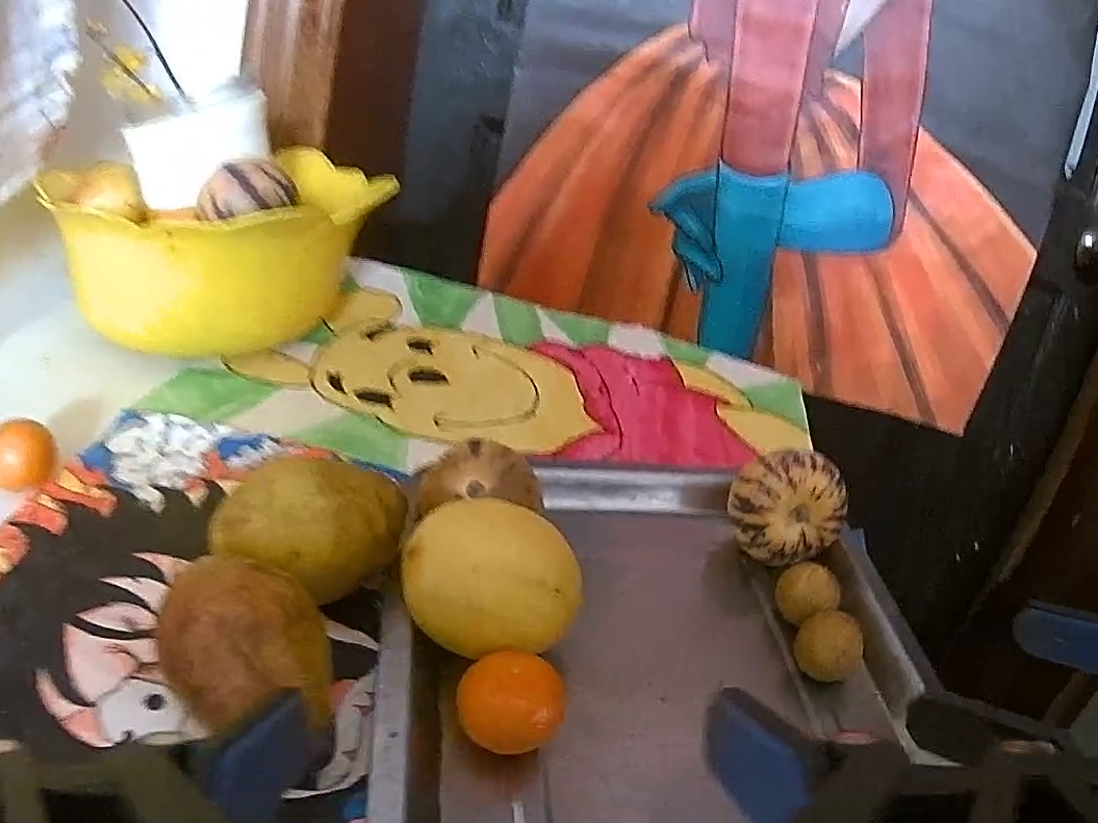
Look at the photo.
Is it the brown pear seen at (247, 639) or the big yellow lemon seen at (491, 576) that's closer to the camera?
the brown pear

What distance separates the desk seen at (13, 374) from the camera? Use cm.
37.6cm

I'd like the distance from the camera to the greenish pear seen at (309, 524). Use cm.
24.9cm

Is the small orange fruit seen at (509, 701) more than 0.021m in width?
yes

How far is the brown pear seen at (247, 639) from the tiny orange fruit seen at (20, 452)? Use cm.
17.5cm

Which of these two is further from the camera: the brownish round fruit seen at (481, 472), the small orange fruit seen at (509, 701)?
the brownish round fruit

